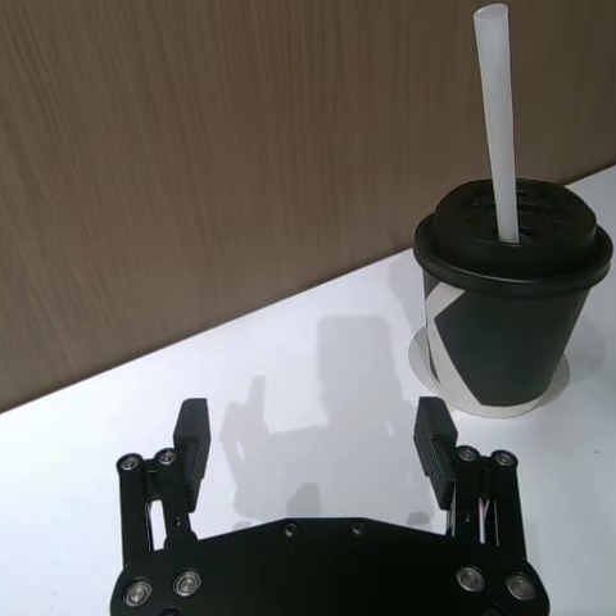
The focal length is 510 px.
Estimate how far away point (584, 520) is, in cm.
22.3
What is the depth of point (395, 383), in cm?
31.2
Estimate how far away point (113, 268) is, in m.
0.316
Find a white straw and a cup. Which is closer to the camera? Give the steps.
White straw: pixel (492, 18), depth: about 16.2 cm
Cup: pixel (503, 302), depth: about 22.7 cm
Depths: 16.2 < 22.7
Closer to the camera: white straw
